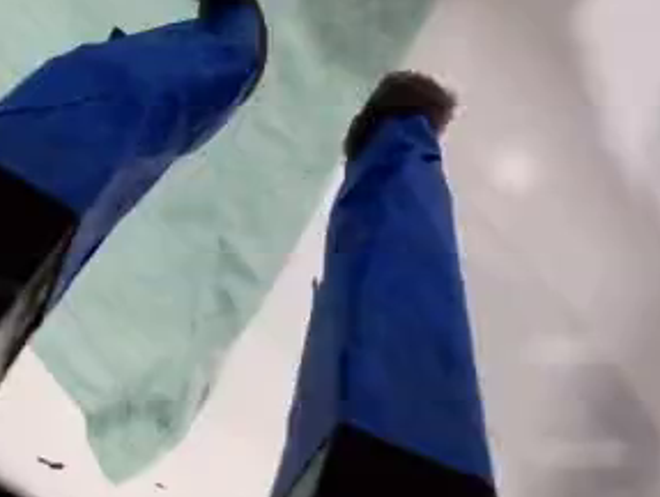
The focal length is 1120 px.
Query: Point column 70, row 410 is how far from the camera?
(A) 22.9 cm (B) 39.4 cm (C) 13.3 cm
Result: B
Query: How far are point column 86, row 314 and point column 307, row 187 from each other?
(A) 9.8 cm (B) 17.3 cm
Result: A
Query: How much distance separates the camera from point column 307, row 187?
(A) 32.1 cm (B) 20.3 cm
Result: A
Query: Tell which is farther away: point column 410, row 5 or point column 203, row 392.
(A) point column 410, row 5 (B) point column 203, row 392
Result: B
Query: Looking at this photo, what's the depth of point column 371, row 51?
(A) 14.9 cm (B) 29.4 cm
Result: B
